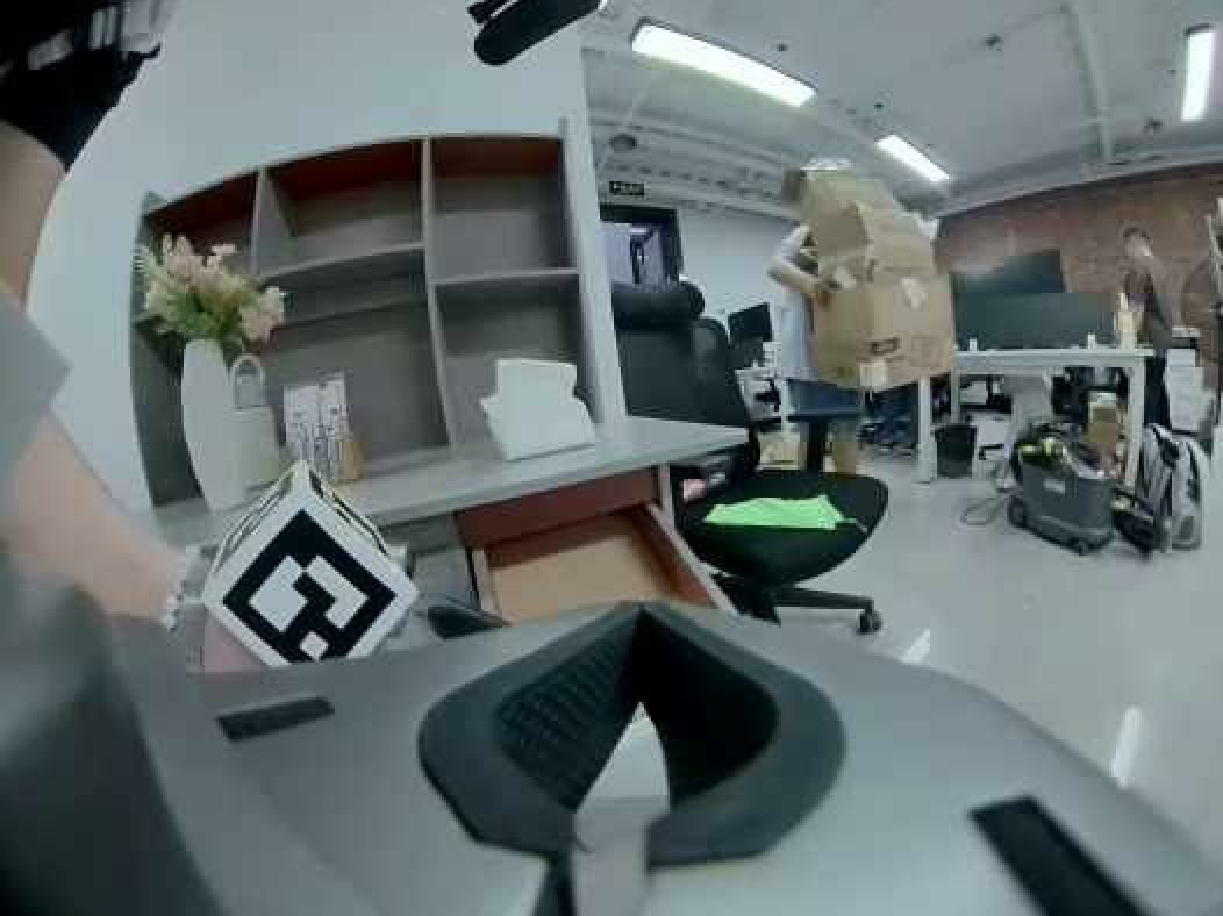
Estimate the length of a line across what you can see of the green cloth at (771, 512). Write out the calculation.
True size ≈ 29.5 cm
Opposite edges: (710, 512), (840, 512)
Size in pixels = 840 - 710 = 130 px
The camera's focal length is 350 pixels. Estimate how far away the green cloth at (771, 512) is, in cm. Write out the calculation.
Depth = focal length × true size / size in pixels = 350 × 29.5 / 130 = 79.4 cm
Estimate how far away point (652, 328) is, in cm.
111.4
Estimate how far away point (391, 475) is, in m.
0.367
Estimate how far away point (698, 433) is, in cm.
38.2
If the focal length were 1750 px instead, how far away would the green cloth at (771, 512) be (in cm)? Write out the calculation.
Depth = focal length × true size / size in pixels = 1750 × 29.5 / 130 = 397.1 cm
